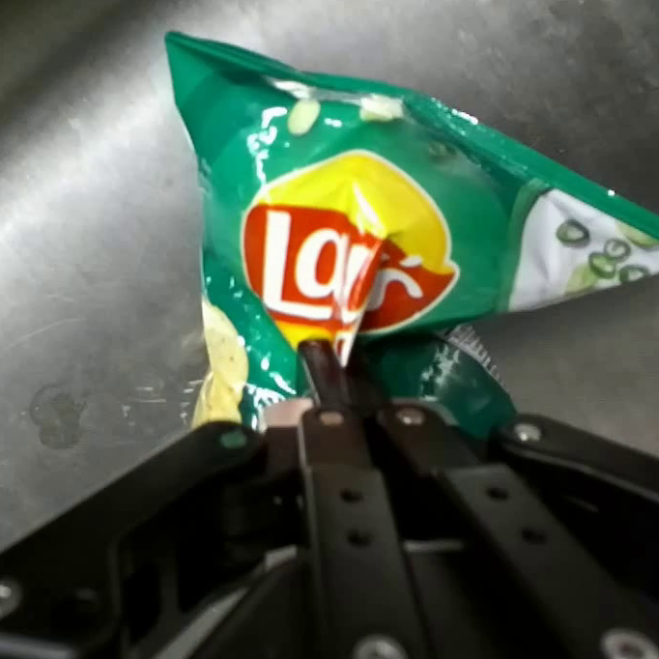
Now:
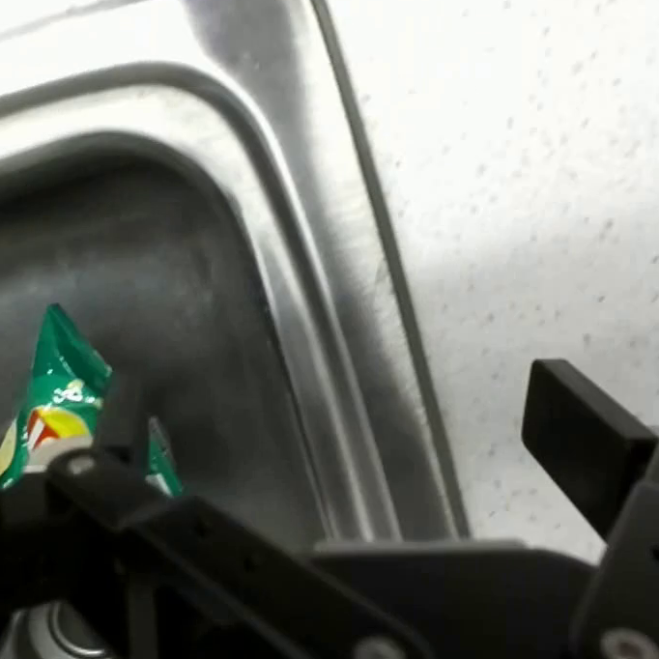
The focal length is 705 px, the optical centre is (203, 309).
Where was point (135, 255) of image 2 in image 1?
out of view
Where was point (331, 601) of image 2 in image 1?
on the gripper
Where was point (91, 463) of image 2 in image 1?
on the gripper
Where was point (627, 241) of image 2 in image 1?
out of view
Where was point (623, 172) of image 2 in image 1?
out of view
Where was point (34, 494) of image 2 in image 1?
on the gripper
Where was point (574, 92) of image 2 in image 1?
out of view
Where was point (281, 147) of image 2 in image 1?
out of view
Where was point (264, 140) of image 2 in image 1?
out of view
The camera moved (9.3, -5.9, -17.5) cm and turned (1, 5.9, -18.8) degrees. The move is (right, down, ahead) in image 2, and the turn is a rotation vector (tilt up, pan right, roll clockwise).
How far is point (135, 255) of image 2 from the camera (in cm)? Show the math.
Same point in image 1: out of view, so can't triangulate
Estimated depth ≈ 38.7 cm
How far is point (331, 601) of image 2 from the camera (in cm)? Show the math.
Same point in image 1: it moves with the camera, so can't triangulate
Estimated depth ≈ 7.7 cm
